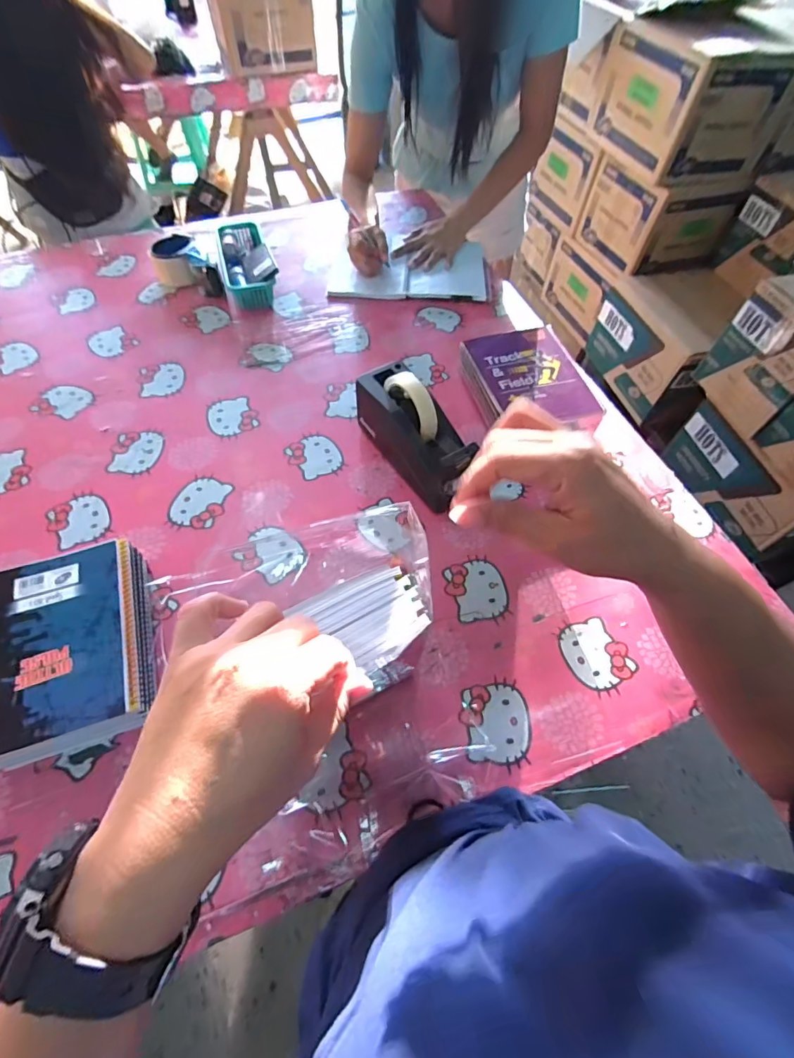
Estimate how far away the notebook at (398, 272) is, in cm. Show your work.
Edges: (330, 272), (486, 275)
Actual span ≈ 31.5 cm
Apparent span = √((486 − 330)² + (275 − 272)²) = 156 px
Focal length ≈ 460 px
Distance = focal length × actual span / apparent span = 460 × 31.5 / 156 = 92.9 cm
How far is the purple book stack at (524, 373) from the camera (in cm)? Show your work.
Edges: (463, 377), (587, 377)
Actual span ≈ 19.4 cm
Apparent span = 587 − 463 = 124 px
Distance = focal length × actual span / apparent span = 460 × 19.4 / 124 = 72.0 cm
